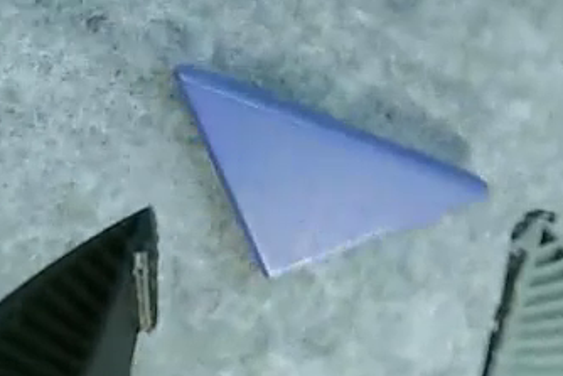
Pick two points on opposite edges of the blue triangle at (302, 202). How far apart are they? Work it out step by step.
Actual size ≈ 3.4 cm
Edge pixels: (274, 276), (335, 120)
Apparent size = √((335 − 274)² + (276 − 120)²) = 168 px
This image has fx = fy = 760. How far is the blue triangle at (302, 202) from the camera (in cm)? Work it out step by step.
Distance = focal length × actual size / apparent size = 760 × 3.4 / 168 = 15.4 cm
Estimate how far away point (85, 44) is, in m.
0.15
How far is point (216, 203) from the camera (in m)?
0.16
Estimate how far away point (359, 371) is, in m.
0.17
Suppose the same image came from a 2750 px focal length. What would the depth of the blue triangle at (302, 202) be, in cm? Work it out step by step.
Distance = focal length × actual size / apparent size = 2750 × 3.4 / 168 = 55.7 cm
